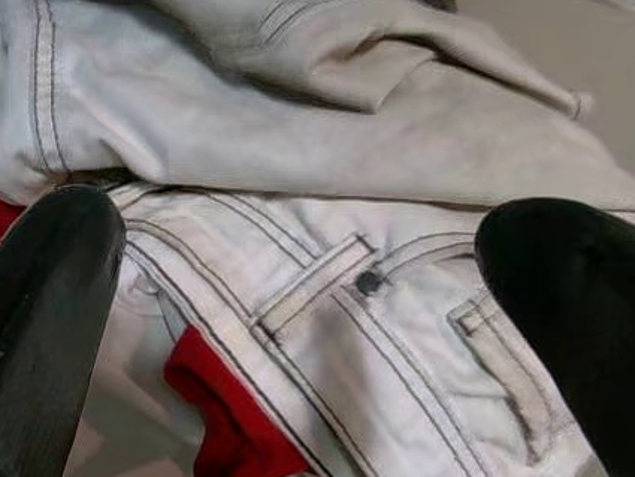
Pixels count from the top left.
Query: Tell me if the point at (56, 352) is farther away than the point at (281, 210).
Result: no
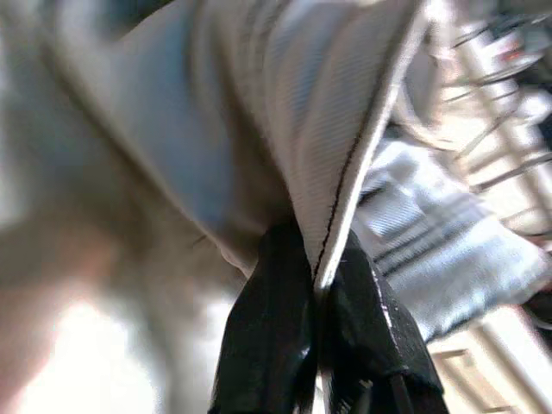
Query: Tell me if the point at (303, 90) is farther away than the point at (442, 219).
Result: no
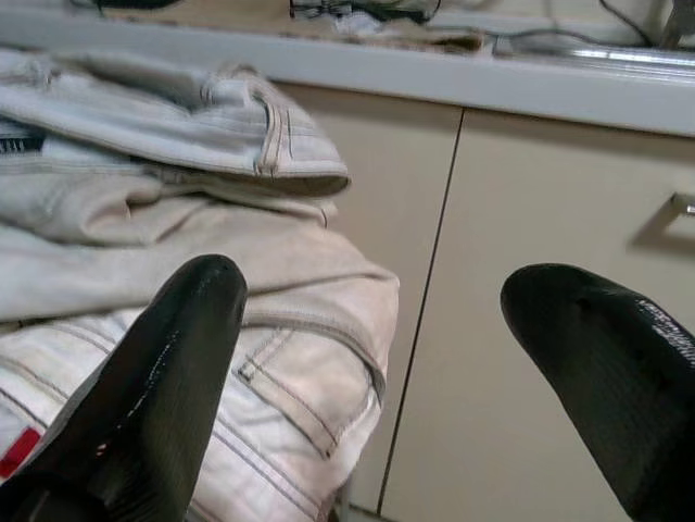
Query: Tell me if the point at (158, 365) is farther away than the point at (36, 161).
Result: no
